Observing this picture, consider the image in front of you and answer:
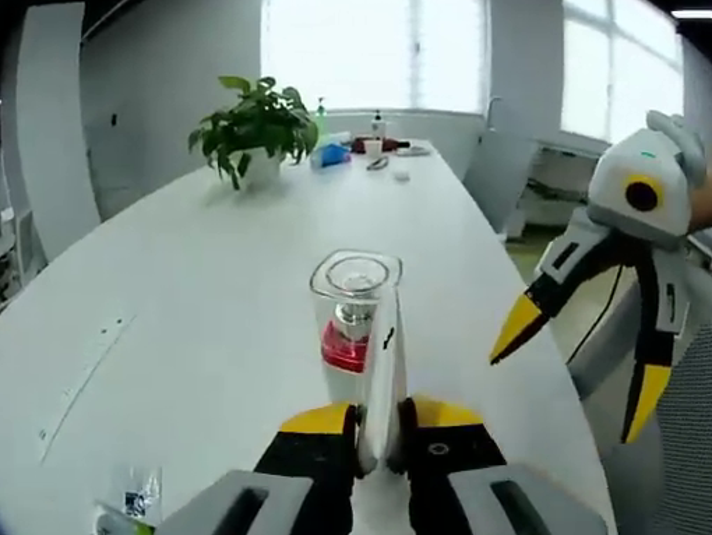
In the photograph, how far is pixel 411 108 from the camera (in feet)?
6.49

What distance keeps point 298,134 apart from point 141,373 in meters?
0.73

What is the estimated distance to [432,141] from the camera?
204.0 centimetres

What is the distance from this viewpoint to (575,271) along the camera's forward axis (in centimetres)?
15.6

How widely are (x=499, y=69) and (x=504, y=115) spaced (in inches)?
15.00

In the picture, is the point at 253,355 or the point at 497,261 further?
the point at 497,261

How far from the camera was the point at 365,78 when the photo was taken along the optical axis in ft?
6.24

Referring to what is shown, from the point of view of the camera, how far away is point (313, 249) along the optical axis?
49.8cm

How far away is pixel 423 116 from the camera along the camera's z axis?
195.4cm

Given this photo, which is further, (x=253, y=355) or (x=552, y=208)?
(x=552, y=208)

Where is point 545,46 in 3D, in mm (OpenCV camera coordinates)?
(1457, -1757, 1476)

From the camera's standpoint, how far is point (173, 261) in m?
0.48

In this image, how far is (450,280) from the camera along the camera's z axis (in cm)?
40.7

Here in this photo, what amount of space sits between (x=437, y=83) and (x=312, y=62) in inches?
38.45

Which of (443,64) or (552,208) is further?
(552,208)

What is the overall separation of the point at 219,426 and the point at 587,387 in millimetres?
370

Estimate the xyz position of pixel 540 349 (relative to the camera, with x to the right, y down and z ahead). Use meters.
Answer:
(0.207, 0.095, 0.278)

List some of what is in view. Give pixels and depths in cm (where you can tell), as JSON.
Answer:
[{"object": "white table", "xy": [190, 305], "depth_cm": 37.6}, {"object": "small packet", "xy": [122, 532]}, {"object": "potted plant", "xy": [257, 127], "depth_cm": 68.5}, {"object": "white tube", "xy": [381, 383]}, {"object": "white pump bottle", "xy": [377, 129], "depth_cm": 132.0}]
